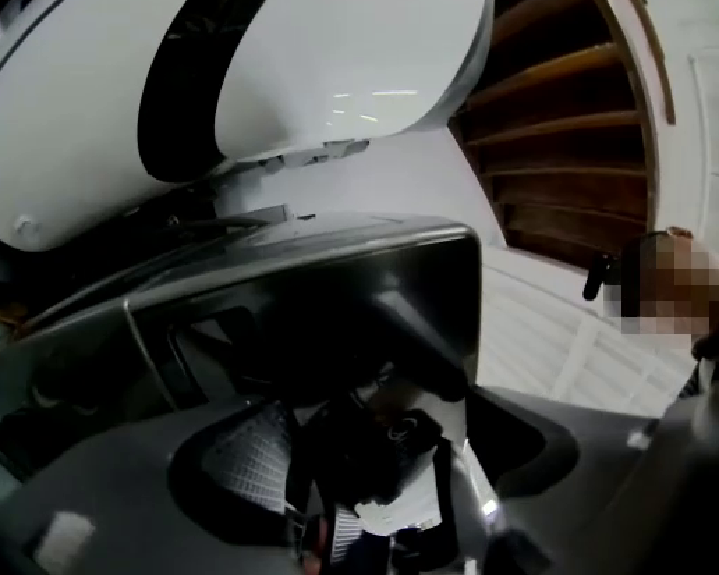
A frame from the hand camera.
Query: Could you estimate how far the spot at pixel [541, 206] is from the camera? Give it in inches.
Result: Approximately 44.8 inches.
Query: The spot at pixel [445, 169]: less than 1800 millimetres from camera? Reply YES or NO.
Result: YES
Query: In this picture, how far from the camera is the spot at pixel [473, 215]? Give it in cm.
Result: About 157.4 centimetres.
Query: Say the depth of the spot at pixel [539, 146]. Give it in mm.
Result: Roughly 844 millimetres.
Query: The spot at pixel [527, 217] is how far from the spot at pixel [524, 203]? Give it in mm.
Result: The distance is about 204 millimetres.
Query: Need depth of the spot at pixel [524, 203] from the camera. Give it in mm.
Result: 1229 millimetres, roughly.
